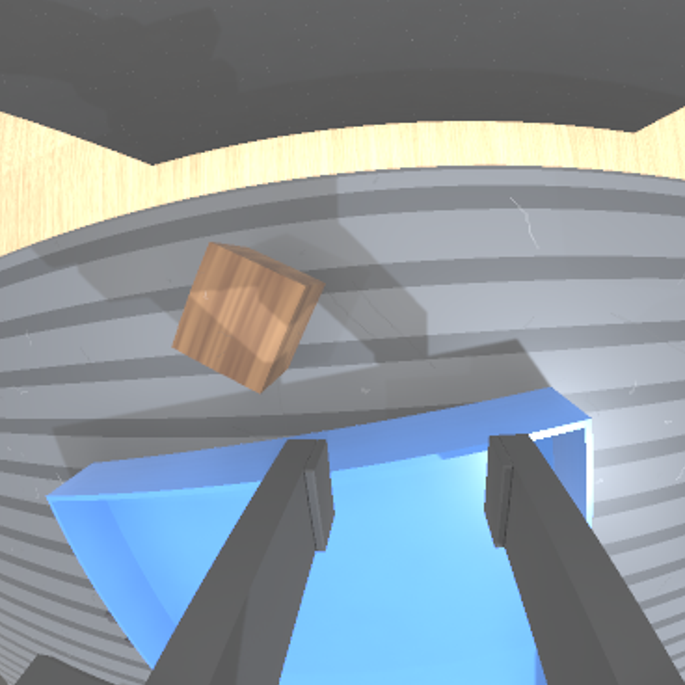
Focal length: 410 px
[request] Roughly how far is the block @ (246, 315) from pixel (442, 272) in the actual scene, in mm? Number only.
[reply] 66
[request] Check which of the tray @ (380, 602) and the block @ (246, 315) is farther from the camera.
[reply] tray
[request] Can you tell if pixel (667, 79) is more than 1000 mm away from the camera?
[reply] no
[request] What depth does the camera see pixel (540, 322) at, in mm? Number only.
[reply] 133
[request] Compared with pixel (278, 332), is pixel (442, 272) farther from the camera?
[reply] yes
